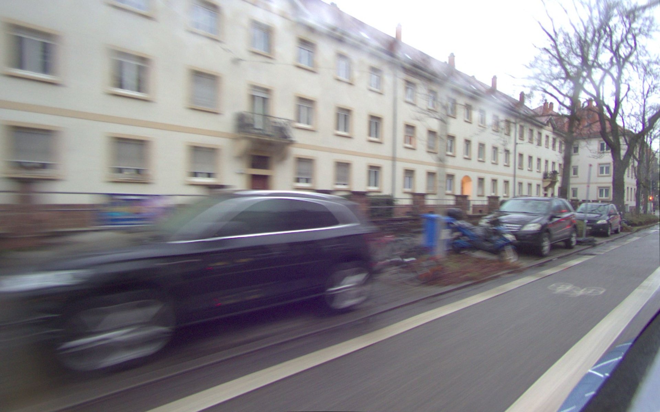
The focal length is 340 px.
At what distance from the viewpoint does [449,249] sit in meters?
9.81

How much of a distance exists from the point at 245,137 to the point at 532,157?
35529 mm

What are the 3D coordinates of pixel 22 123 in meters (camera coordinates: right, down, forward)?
(-9.44, -2.37, 10.63)

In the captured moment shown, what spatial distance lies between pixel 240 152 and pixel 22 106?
7.19 metres

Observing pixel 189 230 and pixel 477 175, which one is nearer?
pixel 189 230

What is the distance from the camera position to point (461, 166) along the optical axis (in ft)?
91.8

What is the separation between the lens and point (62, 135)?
11259mm

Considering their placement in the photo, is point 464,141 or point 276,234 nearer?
point 276,234

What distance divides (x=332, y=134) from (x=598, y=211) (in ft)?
44.8

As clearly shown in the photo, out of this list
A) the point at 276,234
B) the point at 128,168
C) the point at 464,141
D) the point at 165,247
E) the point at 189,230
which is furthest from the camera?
the point at 464,141

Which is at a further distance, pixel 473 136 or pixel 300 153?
pixel 473 136

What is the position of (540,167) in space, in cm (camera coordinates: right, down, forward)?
(2490, -387, 3956)

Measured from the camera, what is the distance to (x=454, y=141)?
90.4 ft

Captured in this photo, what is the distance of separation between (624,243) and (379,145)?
12689mm

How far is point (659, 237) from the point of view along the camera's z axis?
1492cm

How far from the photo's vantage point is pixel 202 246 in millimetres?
3476

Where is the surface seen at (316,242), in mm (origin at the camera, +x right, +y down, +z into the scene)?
(-110, 493, 4331)

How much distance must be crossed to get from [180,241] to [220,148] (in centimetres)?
1209

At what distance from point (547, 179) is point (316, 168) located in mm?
35002

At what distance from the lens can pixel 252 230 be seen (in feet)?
12.9

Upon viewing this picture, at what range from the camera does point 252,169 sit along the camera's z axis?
51.7 ft

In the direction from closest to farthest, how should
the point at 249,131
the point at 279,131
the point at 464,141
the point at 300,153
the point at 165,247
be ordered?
1. the point at 165,247
2. the point at 249,131
3. the point at 279,131
4. the point at 300,153
5. the point at 464,141

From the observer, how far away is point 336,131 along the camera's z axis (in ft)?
62.3
